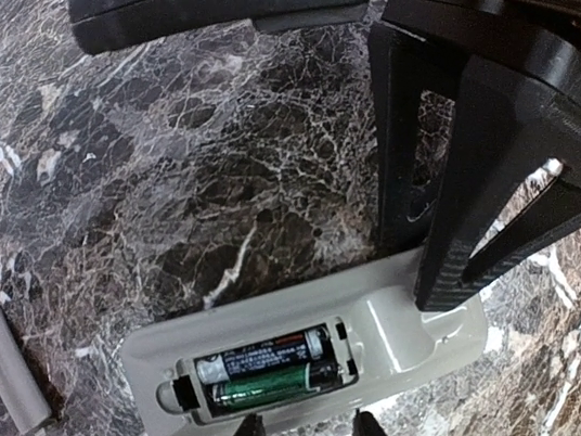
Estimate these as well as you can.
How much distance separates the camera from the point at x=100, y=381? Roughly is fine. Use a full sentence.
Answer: The depth at the point at x=100, y=381 is 5in.
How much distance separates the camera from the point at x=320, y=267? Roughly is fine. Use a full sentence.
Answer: The depth at the point at x=320, y=267 is 5in.
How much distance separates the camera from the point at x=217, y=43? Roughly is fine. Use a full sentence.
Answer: The depth at the point at x=217, y=43 is 6in.
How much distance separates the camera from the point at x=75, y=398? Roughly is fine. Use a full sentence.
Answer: The depth at the point at x=75, y=398 is 5in.
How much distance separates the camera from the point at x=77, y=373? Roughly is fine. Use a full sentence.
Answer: The depth at the point at x=77, y=373 is 5in.
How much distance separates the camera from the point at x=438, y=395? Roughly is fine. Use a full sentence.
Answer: The depth at the point at x=438, y=395 is 5in.
